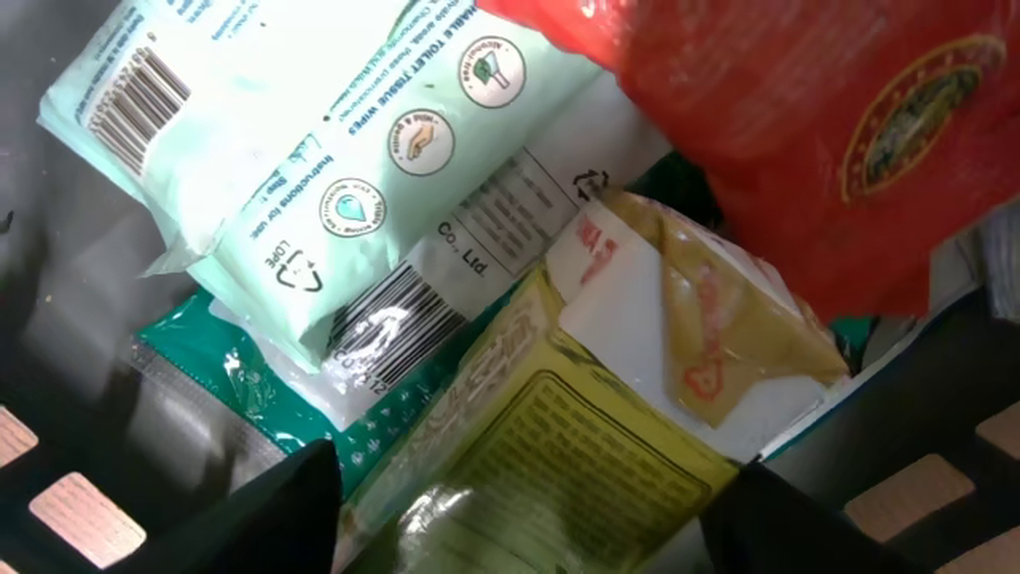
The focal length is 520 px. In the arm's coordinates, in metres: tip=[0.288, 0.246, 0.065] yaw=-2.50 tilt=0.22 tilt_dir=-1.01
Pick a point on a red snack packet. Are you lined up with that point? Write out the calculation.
Red snack packet: at (837, 104)
Going straight down, the gripper lands at: (509, 470)
Offset right in the picture ≈ 0.050 m
Offset up in the picture ≈ 0.065 m
Picture right, in the arm's axes = (cos(yaw), sin(yaw)) = (cos(-2.50), sin(-2.50)) = (-0.801, -0.598)
Picture up, in the arm's axes = (-sin(yaw), cos(yaw)) = (0.598, -0.801)
Move = offset right × picture right + offset up × picture up = 0.050 × (-0.801, -0.598) + 0.065 × (0.598, -0.801) = (-0.001, -0.082) m
Goal = tip + move = (0.288, 0.246) + (-0.001, -0.082) = (0.287, 0.164) m
Distance to move = √((-0.001)² + (-0.082)²) = 0.082 m
Lined up (within 0.02 m)? 0.082 ≥ 0.02, so no
